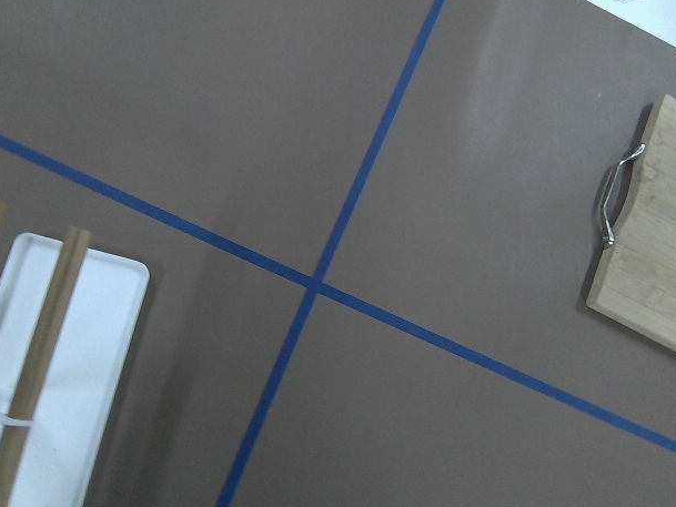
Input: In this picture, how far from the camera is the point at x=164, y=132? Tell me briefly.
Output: I'd estimate 17.7 inches.
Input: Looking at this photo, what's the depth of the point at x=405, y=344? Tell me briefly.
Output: Looks like 17.6 inches.
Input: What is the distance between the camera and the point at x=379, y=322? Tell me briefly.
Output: 17.6 inches or so.
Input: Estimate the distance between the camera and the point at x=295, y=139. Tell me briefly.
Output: Depth: 18.4 inches.
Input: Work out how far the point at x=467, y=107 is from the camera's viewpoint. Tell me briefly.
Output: 19.7 inches or so.
